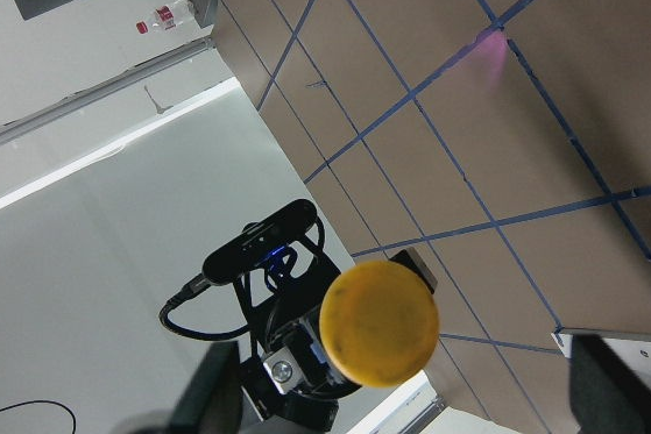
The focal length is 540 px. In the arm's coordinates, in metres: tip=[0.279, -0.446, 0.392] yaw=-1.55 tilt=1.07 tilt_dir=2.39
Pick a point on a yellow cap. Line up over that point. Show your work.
Yellow cap: pixel (379, 326)
Going straight down, the gripper lands: right of the image
Error right in the image ≈ -0.017 m
Error up in the image ≈ -0.021 m
Image right, in the arm's axes = (cos(yaw), sin(yaw)) = (cos(-1.55), sin(-1.55)) = (0.021, -1.000)
Image up, in the arm's axes = (-sin(yaw), cos(yaw)) = (1.000, 0.021)
Move = error right * image right + error up * image up = -0.017 * (0.021, -1.000) + (-0.021) * (1.000, 0.021) = (-0.021, 0.017) m
Goal = tip + move = (0.279, -0.446) + (-0.021, 0.017) = (0.258, -0.429) m
Distance to move = sqrt((-0.021)^2 + 0.017^2) = 0.027 m
Lined up to begin with (within 0.02 m)? 0.027 >= 0.02, so no
